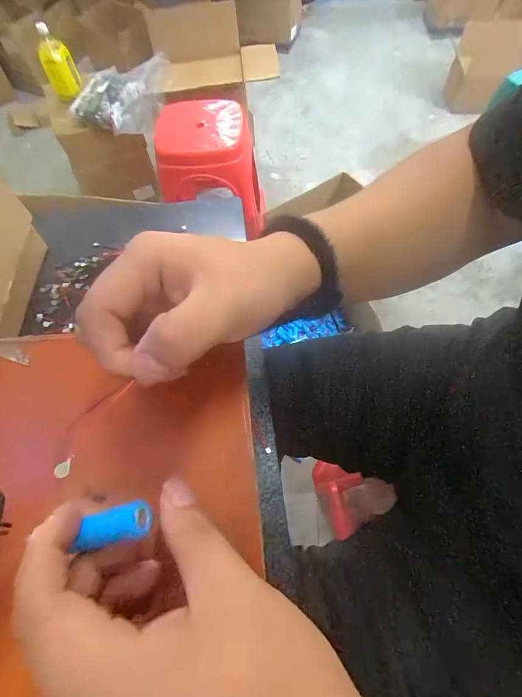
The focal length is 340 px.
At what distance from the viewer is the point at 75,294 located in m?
0.40

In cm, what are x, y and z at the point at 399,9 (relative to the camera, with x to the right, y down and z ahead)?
(74.8, -183.0, 186.0)

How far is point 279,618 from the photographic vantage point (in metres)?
0.13

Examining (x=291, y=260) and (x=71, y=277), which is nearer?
(x=291, y=260)

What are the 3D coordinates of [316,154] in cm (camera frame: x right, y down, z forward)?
(24.9, -86.8, 154.2)

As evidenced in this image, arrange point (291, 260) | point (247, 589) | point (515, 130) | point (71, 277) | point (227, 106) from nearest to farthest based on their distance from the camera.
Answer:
1. point (247, 589)
2. point (291, 260)
3. point (515, 130)
4. point (71, 277)
5. point (227, 106)

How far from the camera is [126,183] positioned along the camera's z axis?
1.27m

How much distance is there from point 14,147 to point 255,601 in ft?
6.85

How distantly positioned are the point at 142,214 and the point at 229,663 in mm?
964

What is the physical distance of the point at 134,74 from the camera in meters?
1.09

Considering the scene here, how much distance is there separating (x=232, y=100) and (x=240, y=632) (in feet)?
4.08

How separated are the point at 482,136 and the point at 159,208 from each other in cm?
80.4

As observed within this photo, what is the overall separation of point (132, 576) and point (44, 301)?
34.3cm

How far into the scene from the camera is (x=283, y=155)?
1.45 m

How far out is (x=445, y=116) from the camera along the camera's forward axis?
1.65 m

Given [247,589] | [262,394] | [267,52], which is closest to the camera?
[247,589]

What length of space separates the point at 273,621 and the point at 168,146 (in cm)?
111.6

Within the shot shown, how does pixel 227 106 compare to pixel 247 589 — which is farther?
pixel 227 106

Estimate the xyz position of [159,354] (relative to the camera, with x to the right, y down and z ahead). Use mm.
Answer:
(-43, 2, 144)

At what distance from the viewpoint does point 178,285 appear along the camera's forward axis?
0.532 feet

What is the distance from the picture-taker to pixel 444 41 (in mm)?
1922

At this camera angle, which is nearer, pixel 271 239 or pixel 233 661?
pixel 233 661

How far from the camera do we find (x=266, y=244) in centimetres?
19.8
